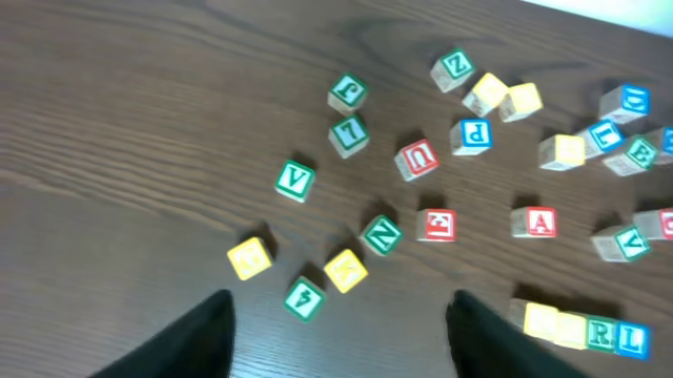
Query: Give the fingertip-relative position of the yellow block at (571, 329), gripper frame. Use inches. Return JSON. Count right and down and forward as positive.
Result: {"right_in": 8.8, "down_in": 7.5, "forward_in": 6.3}
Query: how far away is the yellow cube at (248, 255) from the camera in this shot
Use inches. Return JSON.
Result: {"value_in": 12.4}
